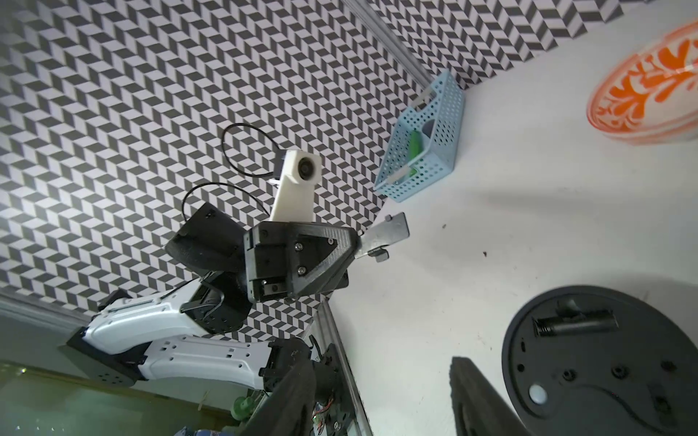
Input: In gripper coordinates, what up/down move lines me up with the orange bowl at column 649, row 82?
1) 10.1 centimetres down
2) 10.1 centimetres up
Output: 2) 10.1 centimetres up
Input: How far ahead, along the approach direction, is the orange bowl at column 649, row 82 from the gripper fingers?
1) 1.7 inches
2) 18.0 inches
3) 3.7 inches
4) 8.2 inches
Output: 4) 8.2 inches
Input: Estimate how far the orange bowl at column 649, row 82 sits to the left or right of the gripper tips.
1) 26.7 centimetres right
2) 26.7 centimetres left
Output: 1) 26.7 centimetres right
